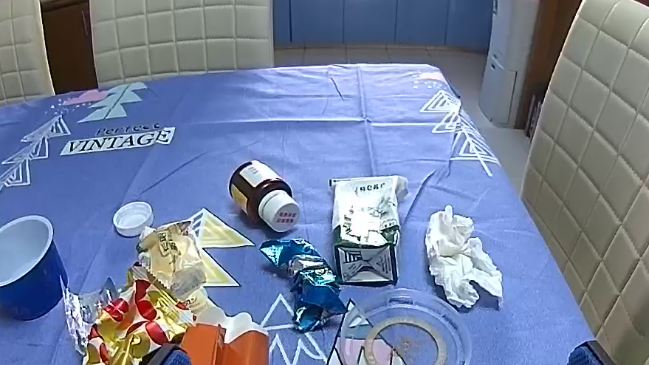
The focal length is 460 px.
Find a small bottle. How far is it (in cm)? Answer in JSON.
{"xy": [259, 193], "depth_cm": 37.8}
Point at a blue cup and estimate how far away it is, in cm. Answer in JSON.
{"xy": [33, 289], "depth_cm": 28.3}
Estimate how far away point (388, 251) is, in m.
0.333
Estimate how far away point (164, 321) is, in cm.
29.3
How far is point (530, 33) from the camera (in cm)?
195.6
